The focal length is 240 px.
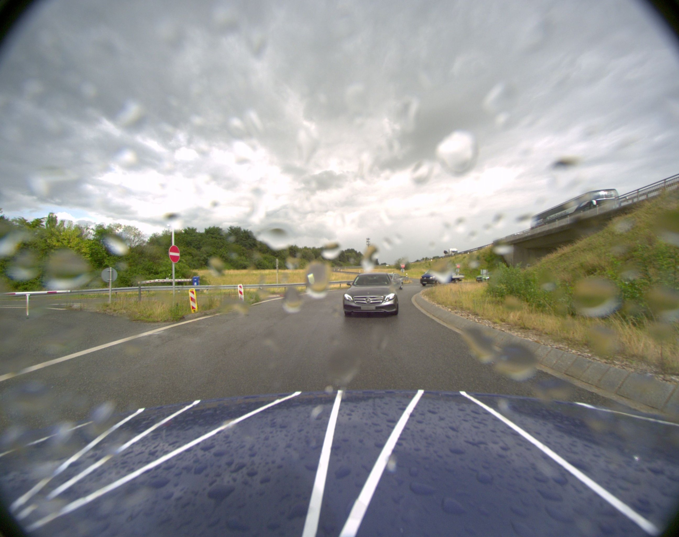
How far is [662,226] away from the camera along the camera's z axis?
9566 millimetres

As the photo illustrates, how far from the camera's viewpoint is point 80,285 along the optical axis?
24.1 meters

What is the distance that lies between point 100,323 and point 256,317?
17.8 feet

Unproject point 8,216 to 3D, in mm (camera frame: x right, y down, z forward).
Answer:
(-41744, -6824, 29925)

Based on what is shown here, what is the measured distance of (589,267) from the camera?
10315 mm

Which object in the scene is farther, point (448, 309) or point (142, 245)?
point (142, 245)

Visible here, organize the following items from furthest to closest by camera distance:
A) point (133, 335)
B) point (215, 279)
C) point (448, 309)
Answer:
point (215, 279) > point (448, 309) > point (133, 335)

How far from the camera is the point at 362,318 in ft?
26.2

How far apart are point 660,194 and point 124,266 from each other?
46.5 m

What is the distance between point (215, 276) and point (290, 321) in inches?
1666

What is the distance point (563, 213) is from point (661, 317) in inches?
1410

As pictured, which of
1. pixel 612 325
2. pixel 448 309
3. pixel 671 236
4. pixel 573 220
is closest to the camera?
pixel 612 325

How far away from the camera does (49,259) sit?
78.7ft

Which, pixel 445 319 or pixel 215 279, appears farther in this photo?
pixel 215 279

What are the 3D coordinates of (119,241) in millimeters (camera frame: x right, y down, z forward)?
(-28751, -3902, 30948)

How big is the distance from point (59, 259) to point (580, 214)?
54.3 m

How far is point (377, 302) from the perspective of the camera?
25.3ft

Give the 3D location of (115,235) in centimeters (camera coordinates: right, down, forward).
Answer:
(-2602, -407, 2747)

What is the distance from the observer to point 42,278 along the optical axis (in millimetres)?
23616

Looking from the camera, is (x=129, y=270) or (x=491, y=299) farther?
(x=129, y=270)

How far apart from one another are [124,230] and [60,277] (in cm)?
882

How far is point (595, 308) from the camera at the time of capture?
6.78 meters

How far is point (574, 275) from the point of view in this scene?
10.3 meters
